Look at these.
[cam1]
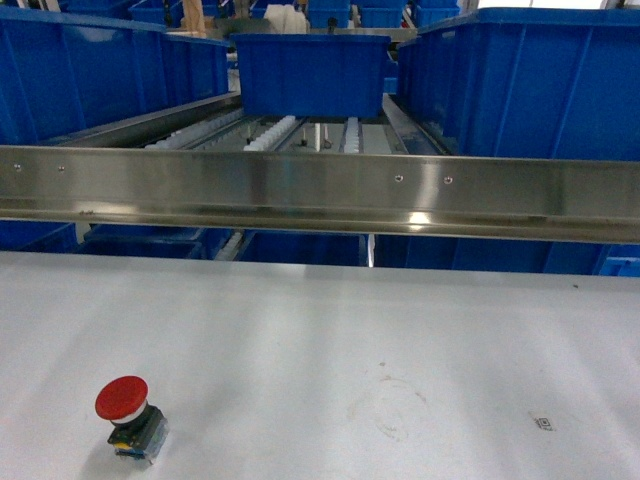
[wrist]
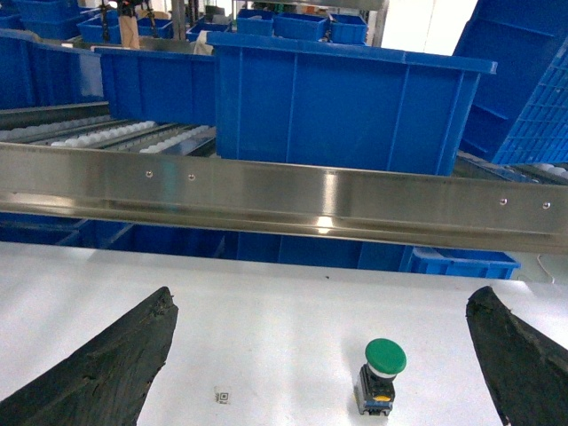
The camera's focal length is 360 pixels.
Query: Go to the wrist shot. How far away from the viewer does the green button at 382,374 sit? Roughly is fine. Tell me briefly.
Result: 317 mm, roughly.
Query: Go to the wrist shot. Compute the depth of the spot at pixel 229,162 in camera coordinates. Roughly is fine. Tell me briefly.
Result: 446 mm or so.
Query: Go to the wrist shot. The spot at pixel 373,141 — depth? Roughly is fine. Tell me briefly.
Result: Depth: 458 mm.
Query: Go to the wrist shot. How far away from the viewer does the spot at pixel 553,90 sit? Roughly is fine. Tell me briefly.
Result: It's about 620 mm away.
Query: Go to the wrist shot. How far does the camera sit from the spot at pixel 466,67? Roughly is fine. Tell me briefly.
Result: 415 mm, roughly.
